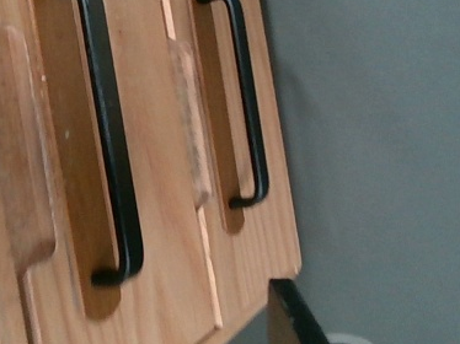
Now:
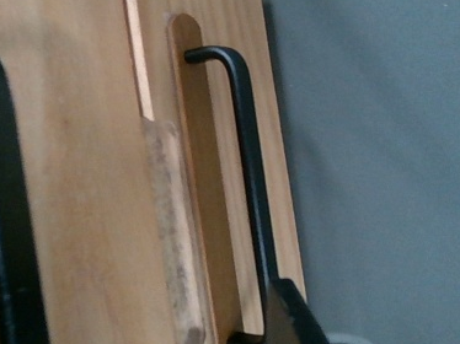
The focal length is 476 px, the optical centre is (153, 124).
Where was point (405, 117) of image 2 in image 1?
[362, 49]
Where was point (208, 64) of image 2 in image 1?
[212, 5]
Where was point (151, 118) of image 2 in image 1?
[174, 39]
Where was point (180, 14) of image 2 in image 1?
out of view
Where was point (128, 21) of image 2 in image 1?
out of view
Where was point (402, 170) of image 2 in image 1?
[361, 90]
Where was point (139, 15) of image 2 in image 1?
out of view
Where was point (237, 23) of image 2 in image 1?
out of view
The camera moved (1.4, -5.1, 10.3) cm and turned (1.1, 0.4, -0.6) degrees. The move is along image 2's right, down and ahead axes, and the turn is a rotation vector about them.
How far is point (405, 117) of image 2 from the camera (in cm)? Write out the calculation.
Match in image 1: (362, 49)
Lens distortion: small
Without the rotation = (362, 49) rotated by (-1.1, -0.4, 0.6) degrees = (358, 61)
Shift in y = 61 - 117 = -56 px
Pixels from centre = 61 - 124 = -63 px
Depth = (focal length · move down - pixels from centre · move ahead) / shift = (476 · (-5.1) - (-63) · 10.3) / (-56) = (-2427.6 - (-648.9)) / (-56) = -1778.7 / (-56) = 31.8 cm
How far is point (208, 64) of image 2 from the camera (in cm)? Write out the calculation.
Match in image 1: (212, 5)
Lens distortion: small
Without the rotation = (212, 5) rotated by (-1.1, -0.4, 0.6) degrees = (210, 15)
Shift in y = 15 - 64 = -49 px
Pixels from centre = 15 - 124 = -109 px
Depth = (focal length · move down - pixels from centre · move ahead) / shift = (476 · (-5.1) - (-109) · 10.3) / (-49) = (-2427.6 - (-1122.7)) / (-49) = -1304.9 / (-49) = 26.6 cm
